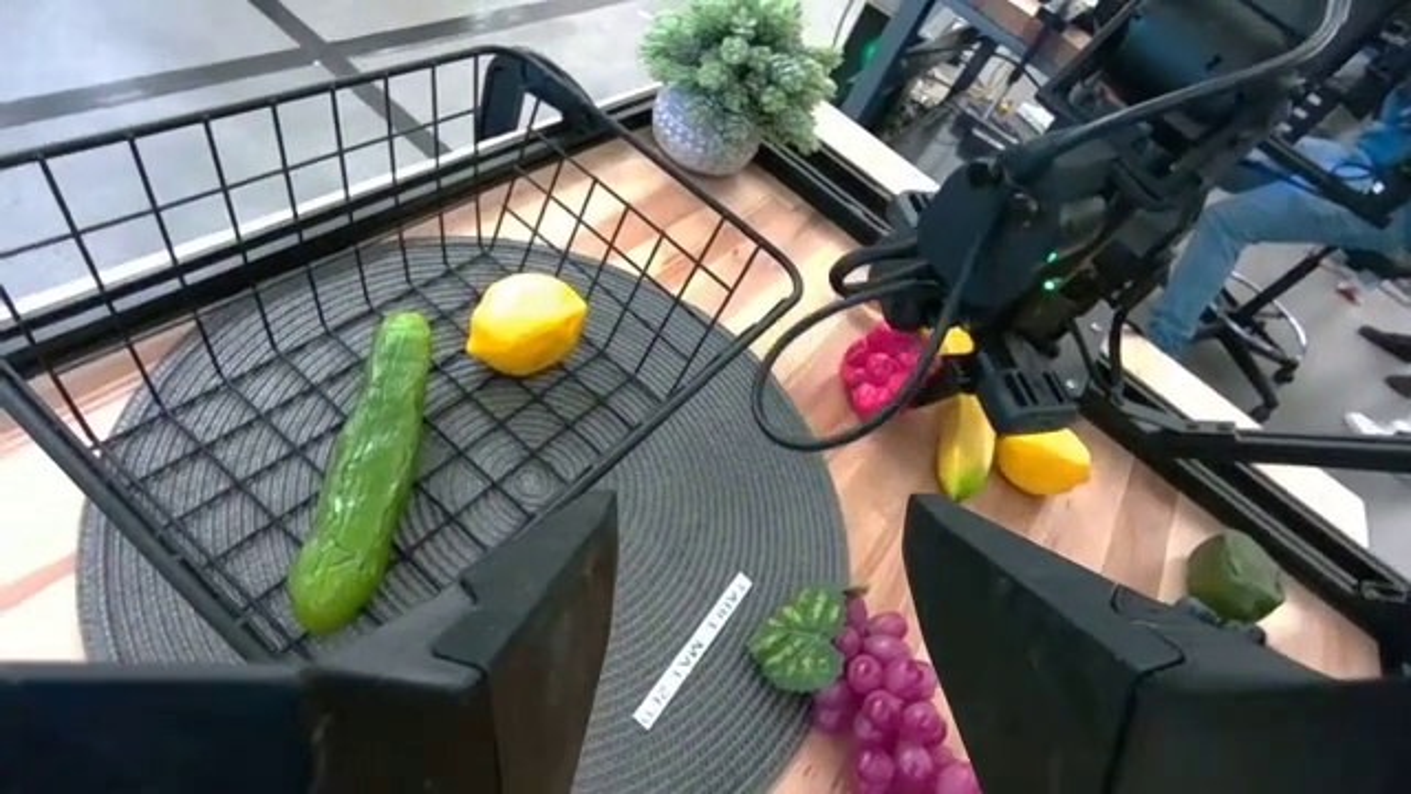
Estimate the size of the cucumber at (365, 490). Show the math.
Physical size ≈ 15.9 cm
Edge pixels: (316, 634), (424, 321)
Size in the image = √((424 − 316)² + (634 − 321)²) = 331 px
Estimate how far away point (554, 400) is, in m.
0.411
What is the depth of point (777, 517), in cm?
42.0
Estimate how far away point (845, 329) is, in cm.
55.2
